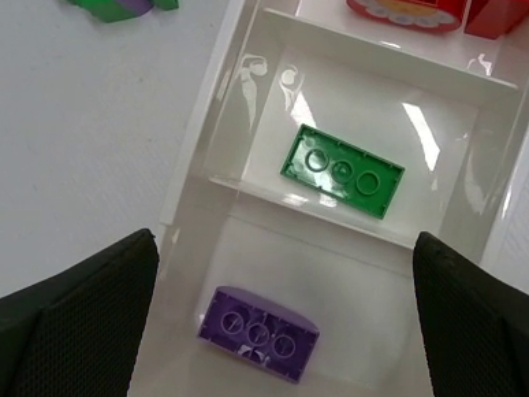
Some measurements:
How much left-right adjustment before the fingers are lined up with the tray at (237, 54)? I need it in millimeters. left: 26 millimeters
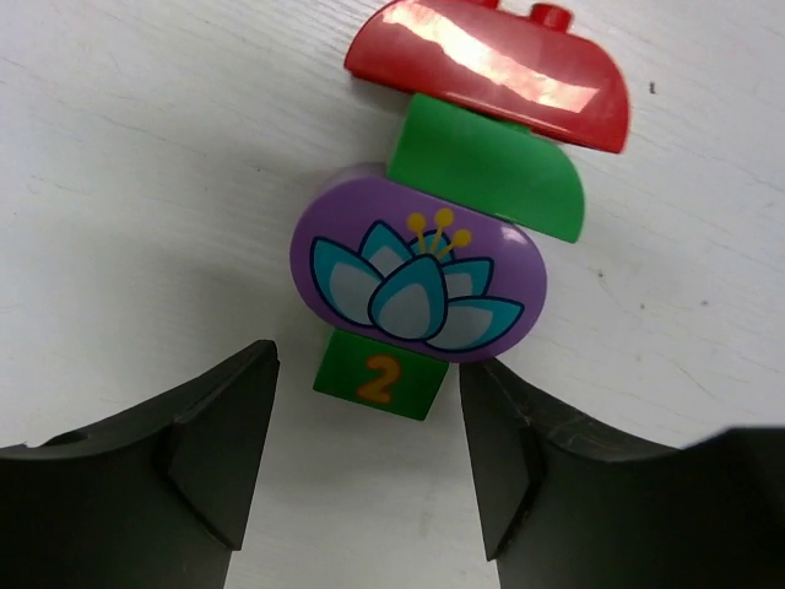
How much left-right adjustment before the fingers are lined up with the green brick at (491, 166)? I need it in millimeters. right: 29 millimeters
